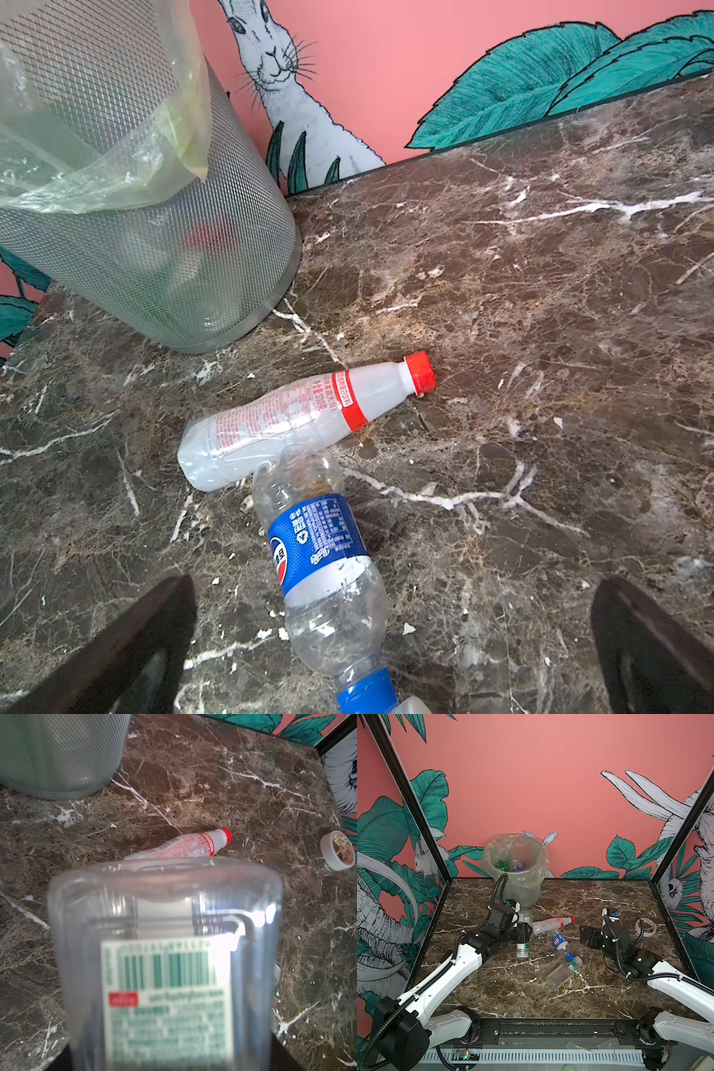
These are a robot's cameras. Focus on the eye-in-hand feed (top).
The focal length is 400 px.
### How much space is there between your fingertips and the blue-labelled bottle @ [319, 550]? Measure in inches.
Approximately 6.3 inches.

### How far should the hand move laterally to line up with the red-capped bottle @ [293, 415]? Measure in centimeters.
It comes to 6.9 centimeters to the left.

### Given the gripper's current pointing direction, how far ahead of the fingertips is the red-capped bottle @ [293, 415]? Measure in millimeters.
About 191 millimeters.

